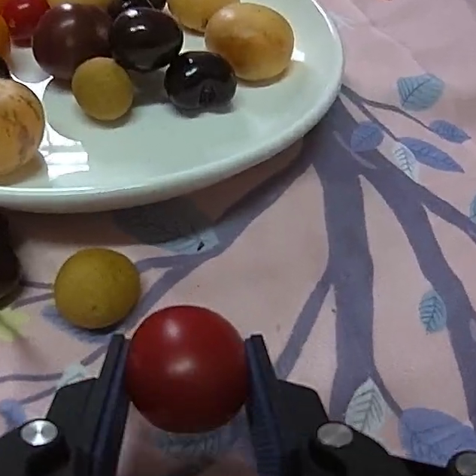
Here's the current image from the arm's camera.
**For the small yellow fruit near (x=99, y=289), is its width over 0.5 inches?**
yes

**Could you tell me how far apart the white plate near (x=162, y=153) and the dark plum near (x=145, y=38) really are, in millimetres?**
50 millimetres

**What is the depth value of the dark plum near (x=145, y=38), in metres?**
0.182 metres

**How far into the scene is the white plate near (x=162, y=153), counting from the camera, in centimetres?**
18.9 centimetres

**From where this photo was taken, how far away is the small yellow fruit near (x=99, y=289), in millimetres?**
136 millimetres

